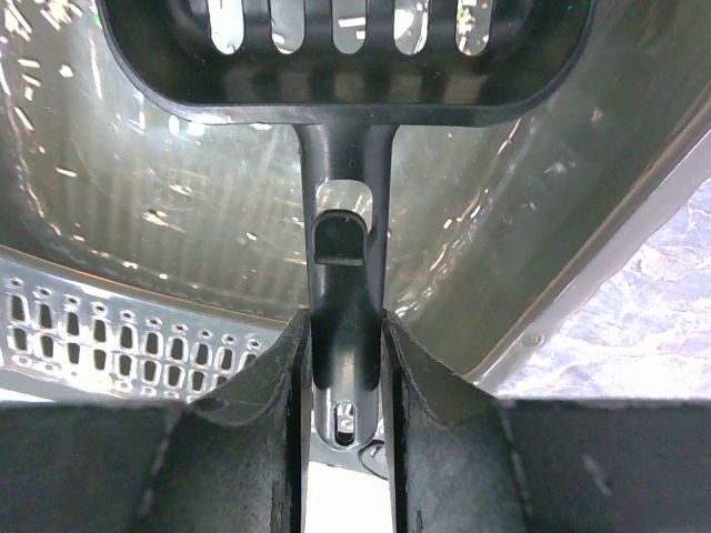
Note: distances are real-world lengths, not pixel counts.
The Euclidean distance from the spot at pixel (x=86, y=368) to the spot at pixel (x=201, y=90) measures 14 centimetres.
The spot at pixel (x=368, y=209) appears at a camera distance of 11 centimetres.
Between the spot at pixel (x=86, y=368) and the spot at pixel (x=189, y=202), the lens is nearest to the spot at pixel (x=86, y=368).
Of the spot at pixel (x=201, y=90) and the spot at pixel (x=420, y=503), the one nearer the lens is the spot at pixel (x=420, y=503).
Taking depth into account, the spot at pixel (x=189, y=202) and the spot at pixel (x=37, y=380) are 10 centimetres apart.
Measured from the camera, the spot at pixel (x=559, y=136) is 18 centimetres away.
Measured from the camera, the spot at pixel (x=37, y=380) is 18 centimetres away.
